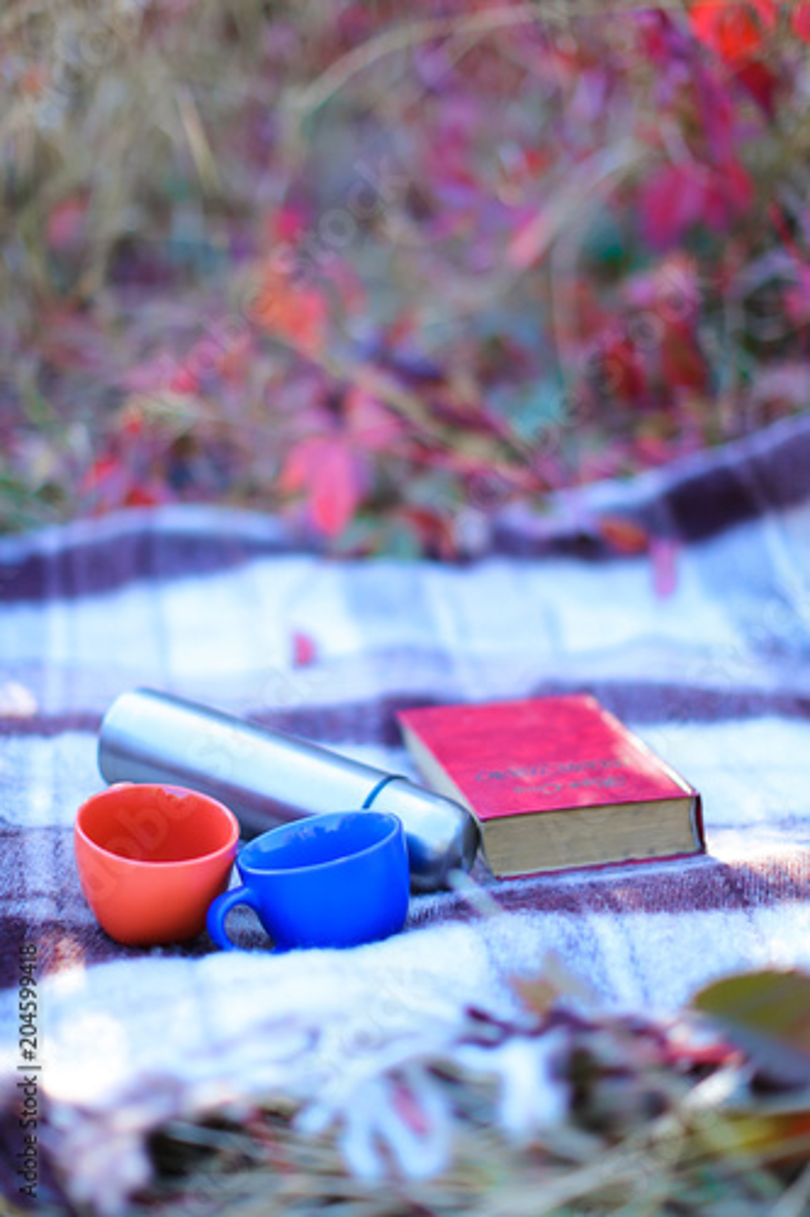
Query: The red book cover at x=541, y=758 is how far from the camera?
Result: Around 105.7 cm
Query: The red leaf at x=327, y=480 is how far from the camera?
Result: Around 150.9 cm
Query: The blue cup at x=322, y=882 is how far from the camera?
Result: Around 89.7 cm
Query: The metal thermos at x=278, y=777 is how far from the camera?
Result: Around 100.1 cm
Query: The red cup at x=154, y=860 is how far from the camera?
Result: Around 96.2 cm
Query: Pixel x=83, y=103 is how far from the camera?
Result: Around 185.4 cm
